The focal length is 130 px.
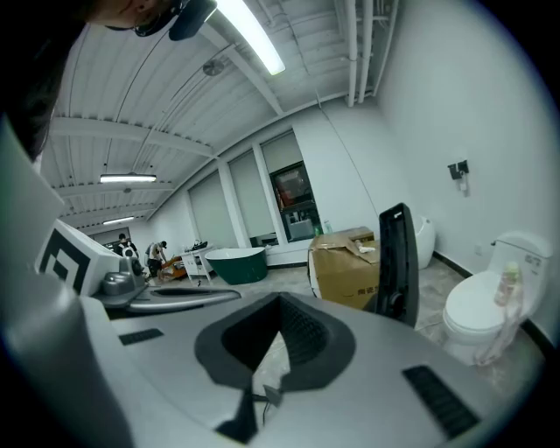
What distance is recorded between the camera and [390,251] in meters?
0.149

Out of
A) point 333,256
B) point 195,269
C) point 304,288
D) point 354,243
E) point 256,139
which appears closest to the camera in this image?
point 333,256

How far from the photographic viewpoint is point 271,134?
87.56 inches

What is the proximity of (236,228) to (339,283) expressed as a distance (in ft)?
7.634

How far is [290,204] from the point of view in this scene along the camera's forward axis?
251.0 cm

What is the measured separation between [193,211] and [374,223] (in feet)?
13.850

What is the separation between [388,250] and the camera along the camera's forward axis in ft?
0.495

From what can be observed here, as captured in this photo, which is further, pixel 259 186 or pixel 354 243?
pixel 259 186

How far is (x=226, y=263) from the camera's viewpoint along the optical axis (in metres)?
2.198

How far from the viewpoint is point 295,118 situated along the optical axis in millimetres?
2008

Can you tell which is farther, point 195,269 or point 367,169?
point 195,269

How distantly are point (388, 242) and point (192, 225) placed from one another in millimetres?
4042

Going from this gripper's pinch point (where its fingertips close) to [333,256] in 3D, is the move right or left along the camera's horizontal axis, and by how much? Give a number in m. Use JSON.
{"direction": "right", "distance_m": 0.442}

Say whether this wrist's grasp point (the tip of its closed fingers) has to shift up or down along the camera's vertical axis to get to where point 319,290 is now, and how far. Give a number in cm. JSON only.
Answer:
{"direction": "down", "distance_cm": 54.2}

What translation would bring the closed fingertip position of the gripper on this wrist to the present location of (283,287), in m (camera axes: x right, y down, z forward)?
(0.036, 0.865, 1.719)

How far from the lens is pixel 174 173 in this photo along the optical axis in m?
2.725

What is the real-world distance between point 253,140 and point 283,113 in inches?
31.37

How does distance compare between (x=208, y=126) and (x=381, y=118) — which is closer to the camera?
(x=381, y=118)

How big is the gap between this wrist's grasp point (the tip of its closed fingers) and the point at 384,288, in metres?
0.145

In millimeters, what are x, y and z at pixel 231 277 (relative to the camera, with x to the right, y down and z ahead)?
(-916, 977, 2252)

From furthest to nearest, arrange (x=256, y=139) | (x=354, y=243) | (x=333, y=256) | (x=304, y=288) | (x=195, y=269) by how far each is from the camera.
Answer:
(x=195, y=269) → (x=256, y=139) → (x=304, y=288) → (x=354, y=243) → (x=333, y=256)

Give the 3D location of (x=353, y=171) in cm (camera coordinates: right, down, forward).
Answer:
(109.9, -81.1, 178.9)

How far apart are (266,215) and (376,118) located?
260.2cm

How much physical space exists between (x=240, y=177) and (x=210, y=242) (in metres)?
1.885

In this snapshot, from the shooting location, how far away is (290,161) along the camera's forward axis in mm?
2331

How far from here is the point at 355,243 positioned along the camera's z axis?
1.371 metres

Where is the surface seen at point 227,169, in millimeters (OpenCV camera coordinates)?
(-1206, -1264, 2741)
